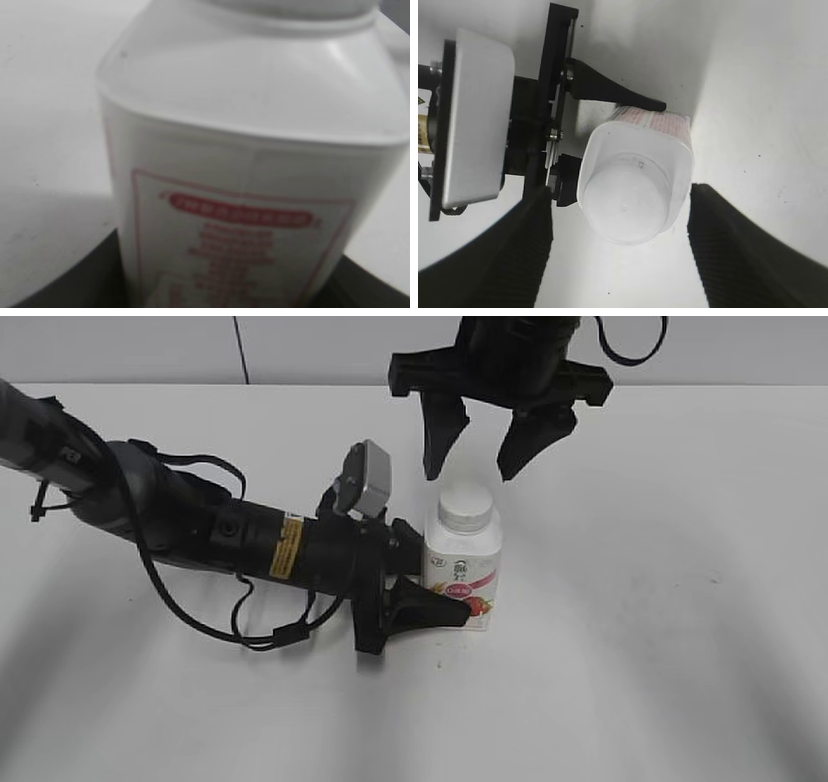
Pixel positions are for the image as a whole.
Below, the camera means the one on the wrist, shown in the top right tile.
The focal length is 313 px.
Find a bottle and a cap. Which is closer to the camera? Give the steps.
Bottle: pixel (674, 137), depth ≈ 15.8 cm
Cap: pixel (624, 202), depth ≈ 13.5 cm
Comparison: 13.5 < 15.8
Closer to the camera: cap
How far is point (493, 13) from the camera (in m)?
0.252
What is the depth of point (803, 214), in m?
0.252
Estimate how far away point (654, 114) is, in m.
0.197
